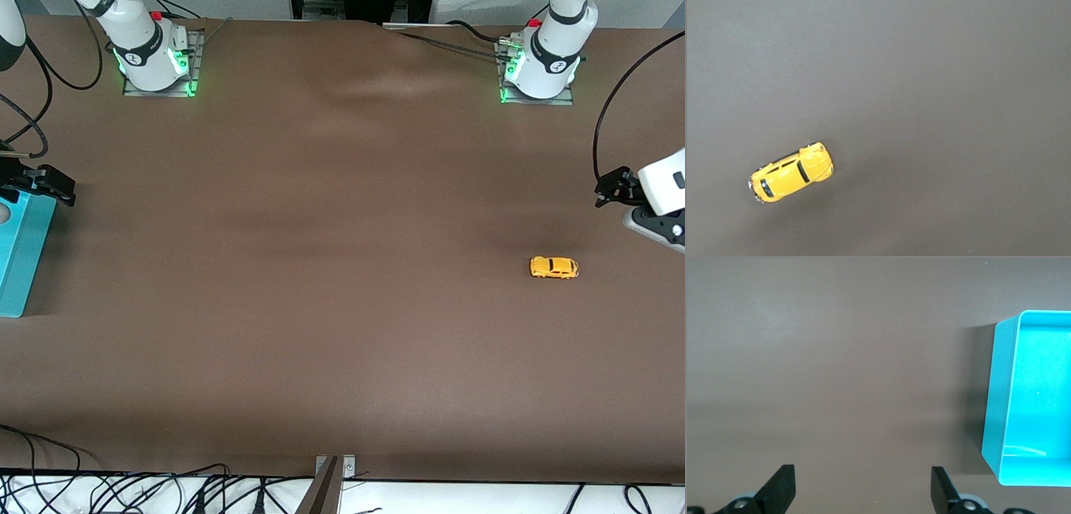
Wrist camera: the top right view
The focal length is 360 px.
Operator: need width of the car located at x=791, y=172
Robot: Around 0.044 m
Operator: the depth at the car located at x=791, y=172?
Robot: Around 0.443 m
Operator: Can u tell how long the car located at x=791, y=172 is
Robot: Around 0.110 m
